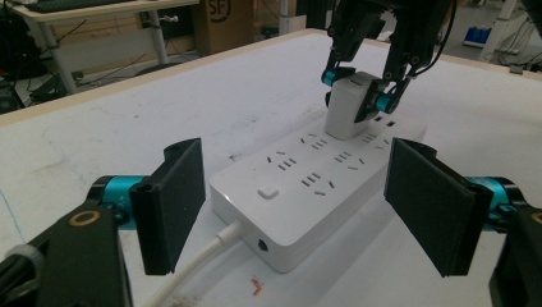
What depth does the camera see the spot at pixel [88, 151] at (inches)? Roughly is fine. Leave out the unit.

11

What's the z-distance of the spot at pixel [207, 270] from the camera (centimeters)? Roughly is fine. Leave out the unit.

19

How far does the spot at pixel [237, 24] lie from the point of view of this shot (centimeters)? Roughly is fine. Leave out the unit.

275

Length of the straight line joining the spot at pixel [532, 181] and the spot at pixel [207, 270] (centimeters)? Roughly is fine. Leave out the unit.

31

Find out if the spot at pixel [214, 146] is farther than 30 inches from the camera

No.

